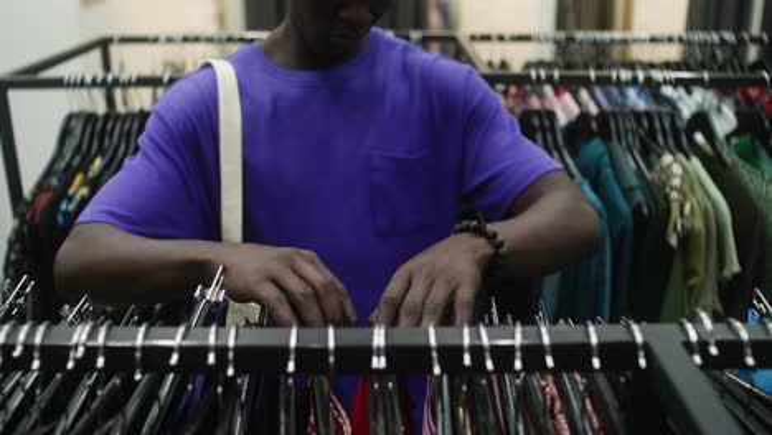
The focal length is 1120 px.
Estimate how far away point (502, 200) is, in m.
1.92
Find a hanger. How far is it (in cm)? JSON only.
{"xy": [563, 147], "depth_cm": 254.2}
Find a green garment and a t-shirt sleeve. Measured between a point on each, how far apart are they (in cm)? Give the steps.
Green garment: pixel (644, 236), depth ≈ 242.1 cm
T-shirt sleeve: pixel (167, 170), depth ≈ 186.3 cm
Difference in the image plane ≈ 92.8 cm
Depth difference = 242.1 - 186.3 = 55.8 cm
Total distance = √(difference in the image plane² + depth difference²) = √(92.8² + 55.8²) = 108.3 cm
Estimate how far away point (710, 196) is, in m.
2.44
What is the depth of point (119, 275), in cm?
167.7
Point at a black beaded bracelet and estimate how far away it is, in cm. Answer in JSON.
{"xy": [484, 234], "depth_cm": 164.0}
